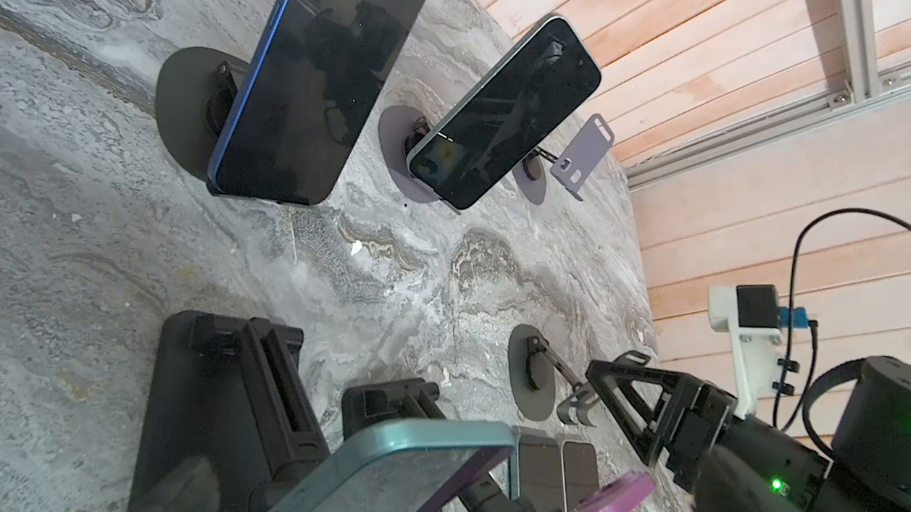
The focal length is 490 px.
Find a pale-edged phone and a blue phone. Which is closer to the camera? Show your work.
Pale-edged phone: at (506, 110), depth ≈ 33.5 cm
Blue phone: at (322, 47), depth ≈ 22.7 cm
Compare the depths: 22.7 < 33.5
Closer: blue phone
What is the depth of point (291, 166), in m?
0.249
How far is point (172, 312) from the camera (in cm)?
22.9
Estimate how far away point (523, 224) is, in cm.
52.2
